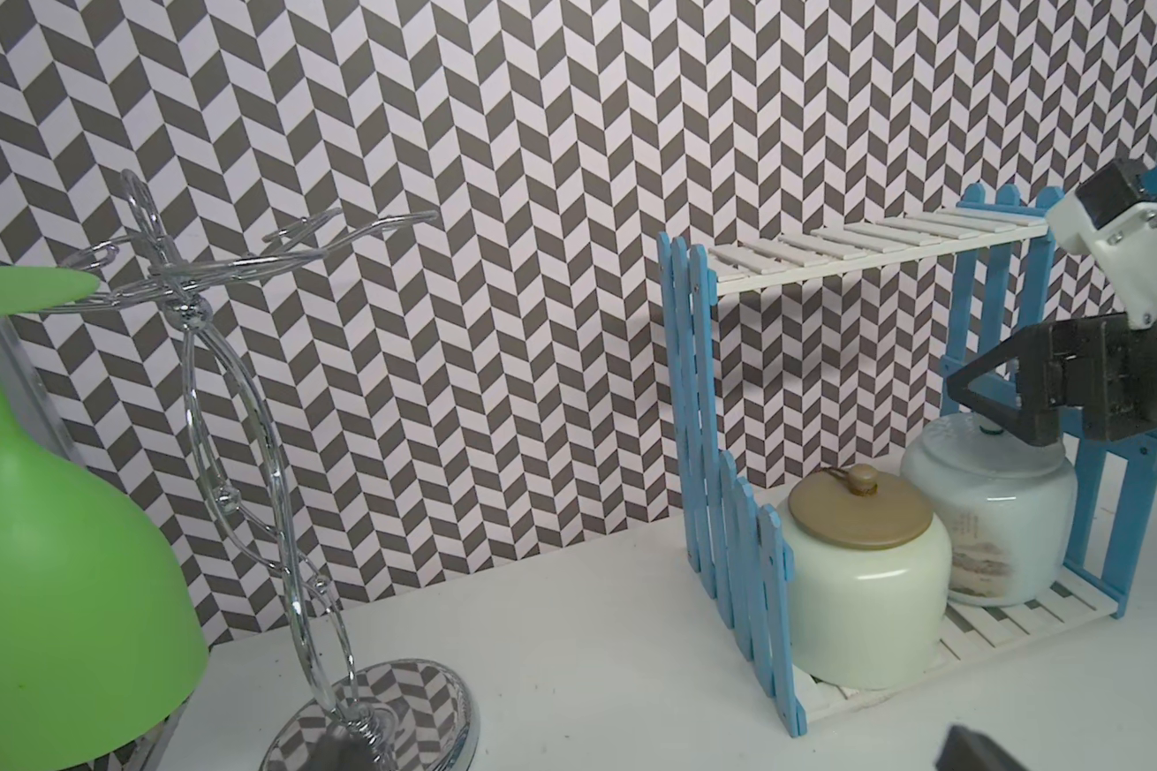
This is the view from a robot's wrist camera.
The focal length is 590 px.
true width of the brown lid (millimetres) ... 60
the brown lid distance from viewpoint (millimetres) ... 410
